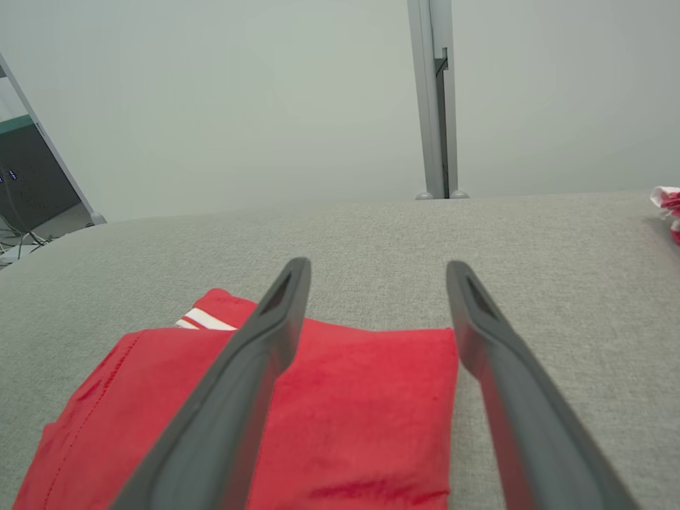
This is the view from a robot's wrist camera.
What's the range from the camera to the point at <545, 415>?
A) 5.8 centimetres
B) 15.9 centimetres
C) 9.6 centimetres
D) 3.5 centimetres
A)

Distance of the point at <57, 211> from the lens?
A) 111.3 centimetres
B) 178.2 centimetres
B)

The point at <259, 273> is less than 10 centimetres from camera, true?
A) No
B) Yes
A)

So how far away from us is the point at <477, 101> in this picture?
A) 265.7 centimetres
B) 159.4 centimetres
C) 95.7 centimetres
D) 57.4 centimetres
D)

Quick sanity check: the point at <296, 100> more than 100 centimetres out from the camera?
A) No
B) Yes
A)

